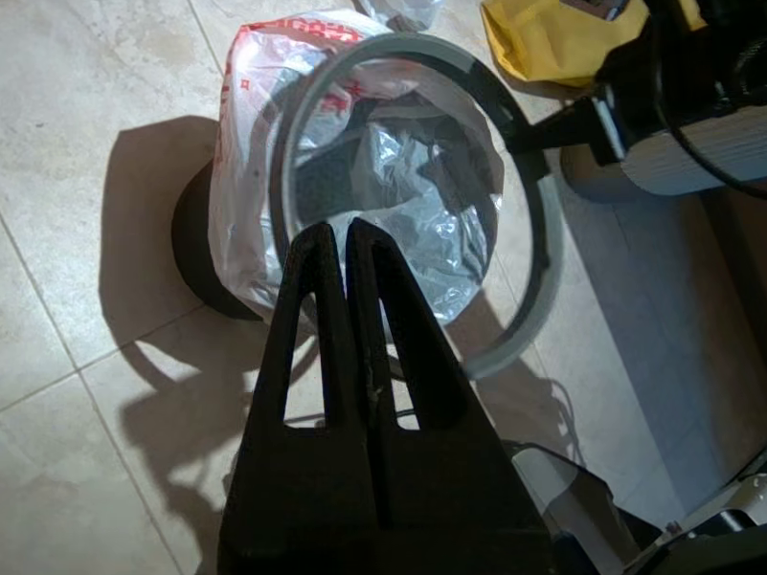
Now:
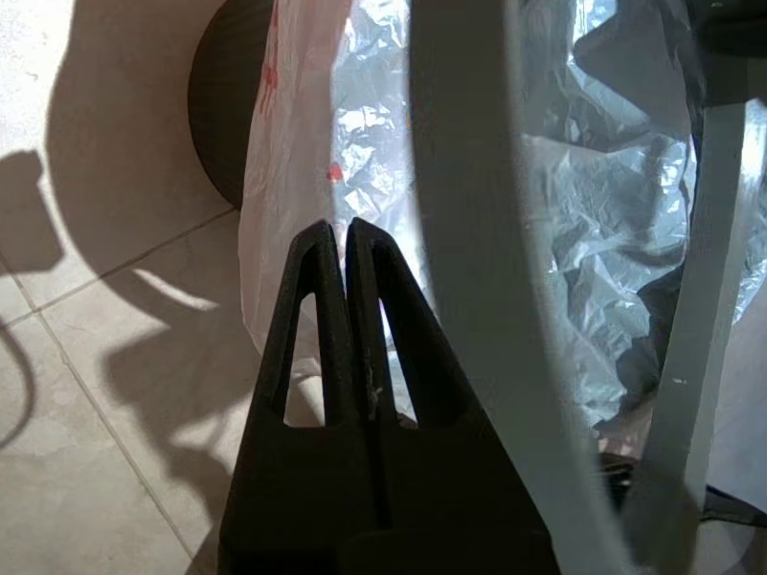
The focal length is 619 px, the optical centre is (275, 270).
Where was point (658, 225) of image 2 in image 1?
[420, 238]
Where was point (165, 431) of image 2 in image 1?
[164, 470]
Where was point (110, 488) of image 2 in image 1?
[125, 514]
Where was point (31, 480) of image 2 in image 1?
[68, 503]
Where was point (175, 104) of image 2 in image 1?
[167, 239]
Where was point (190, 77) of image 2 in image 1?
[175, 222]
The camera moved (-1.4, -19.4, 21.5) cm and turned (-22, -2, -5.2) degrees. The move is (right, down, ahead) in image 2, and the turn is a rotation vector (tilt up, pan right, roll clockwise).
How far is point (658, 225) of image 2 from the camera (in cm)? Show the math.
In image 1: (420, 238)
Lens distortion: small
Corrected for the turn = (420, 238) rotated by (22, 2, 5.2) degrees = (473, -3)
Disparity in y = -3 − 225 = -228 px
Pixels from centre = -3 − 270 = -273 px
Depth = (focal length × move down − pixels from centre × move ahead) ÷ disparity = (619 × (-19.4) − (-273) × 21.5) ÷ (-228) = (-12008.6 − (-5869.5)) ÷ (-228) = -6139.1 ÷ (-228) = 26.9 cm
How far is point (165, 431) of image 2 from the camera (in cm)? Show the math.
In image 1: (164, 470)
Lens distortion: small
Corrected for the turn = (164, 470) rotated by (22, 2, 5.2) degrees = (184, 216)
Disparity in y = 216 − 431 = -215 px
Pixels from centre = 216 − 270 = -54 px
Depth = (focal length × move down − pixels from centre × move ahead) ÷ disparity = (619 × (-19.4) − (-54) × 21.5) ÷ (-215) = (-12008.6 − (-1161)) ÷ (-215) = -10847.6 ÷ (-215) = 50.5 cm
